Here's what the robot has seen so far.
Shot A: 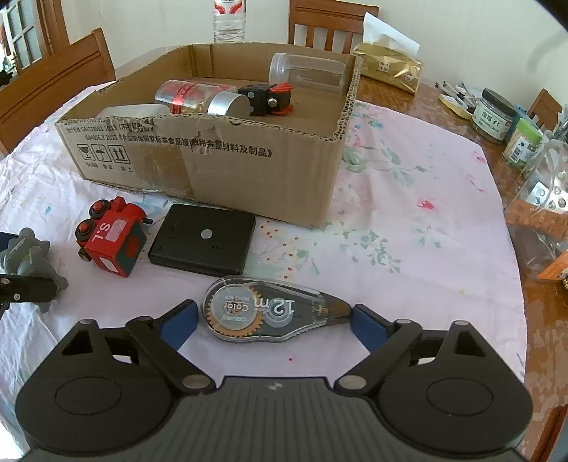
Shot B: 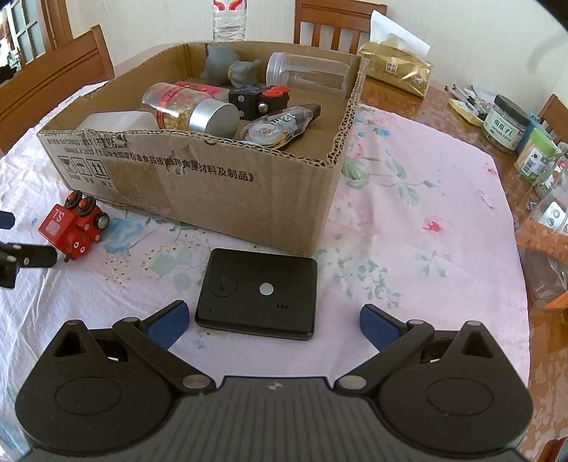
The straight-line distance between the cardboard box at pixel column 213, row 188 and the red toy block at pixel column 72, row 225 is 12.0 cm.
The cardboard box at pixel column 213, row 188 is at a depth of 13.6 cm.
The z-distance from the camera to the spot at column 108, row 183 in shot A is 21.1 cm.
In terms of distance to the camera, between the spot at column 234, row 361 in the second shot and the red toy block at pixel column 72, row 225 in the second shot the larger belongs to the red toy block at pixel column 72, row 225 in the second shot.
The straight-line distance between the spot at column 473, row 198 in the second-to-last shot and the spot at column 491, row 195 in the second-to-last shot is 4.0 cm.
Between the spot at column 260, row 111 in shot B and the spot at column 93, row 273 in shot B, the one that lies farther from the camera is the spot at column 260, row 111 in shot B.
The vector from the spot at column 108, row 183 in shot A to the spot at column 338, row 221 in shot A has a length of 21.0 cm.
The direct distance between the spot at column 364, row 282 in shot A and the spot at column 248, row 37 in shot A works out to 134.8 cm.
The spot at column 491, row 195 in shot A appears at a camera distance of 22.7 cm.
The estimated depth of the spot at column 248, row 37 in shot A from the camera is 100.5 cm.
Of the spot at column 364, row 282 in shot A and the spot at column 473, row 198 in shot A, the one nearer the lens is the spot at column 364, row 282 in shot A.
